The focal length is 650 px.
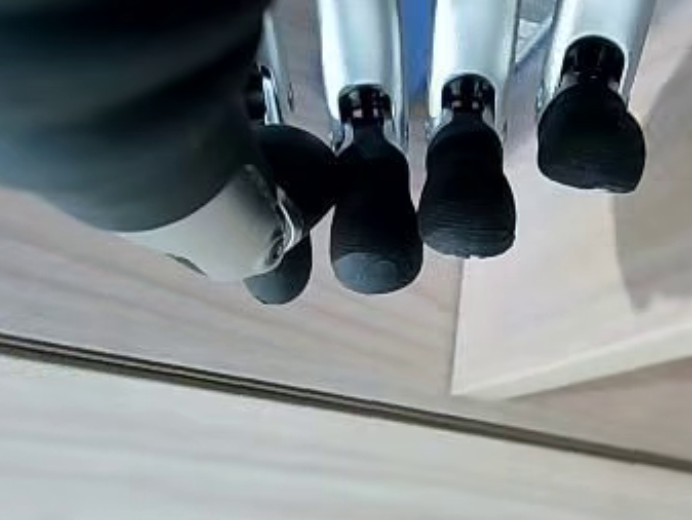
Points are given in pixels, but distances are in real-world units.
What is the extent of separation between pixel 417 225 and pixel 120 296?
0.511ft

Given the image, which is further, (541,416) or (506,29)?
(541,416)

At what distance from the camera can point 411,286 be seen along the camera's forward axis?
0.288 metres

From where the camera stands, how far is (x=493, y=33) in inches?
5.06

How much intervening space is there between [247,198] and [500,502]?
0.228m

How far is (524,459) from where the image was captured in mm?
280

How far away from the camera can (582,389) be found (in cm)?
28.9

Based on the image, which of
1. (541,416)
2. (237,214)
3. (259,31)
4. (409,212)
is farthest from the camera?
(541,416)

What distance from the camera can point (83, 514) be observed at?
221 mm

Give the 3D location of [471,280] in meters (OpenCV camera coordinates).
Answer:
(0.058, 0.009, 0.297)

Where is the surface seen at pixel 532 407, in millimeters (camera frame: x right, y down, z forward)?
(82, 64, 283)

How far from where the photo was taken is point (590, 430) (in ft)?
0.954

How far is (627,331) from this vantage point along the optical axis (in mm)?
209

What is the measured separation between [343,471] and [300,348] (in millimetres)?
50

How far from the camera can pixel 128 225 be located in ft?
0.258

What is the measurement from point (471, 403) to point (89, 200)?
234mm

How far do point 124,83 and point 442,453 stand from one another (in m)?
0.240

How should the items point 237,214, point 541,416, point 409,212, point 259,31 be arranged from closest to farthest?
point 259,31
point 237,214
point 409,212
point 541,416

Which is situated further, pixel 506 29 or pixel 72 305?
pixel 72 305

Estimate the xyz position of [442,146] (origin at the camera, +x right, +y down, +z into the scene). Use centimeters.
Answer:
(2.0, -2.3, 13.1)

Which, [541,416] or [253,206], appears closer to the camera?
[253,206]

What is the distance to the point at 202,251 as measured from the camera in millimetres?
93

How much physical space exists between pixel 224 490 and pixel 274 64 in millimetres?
170
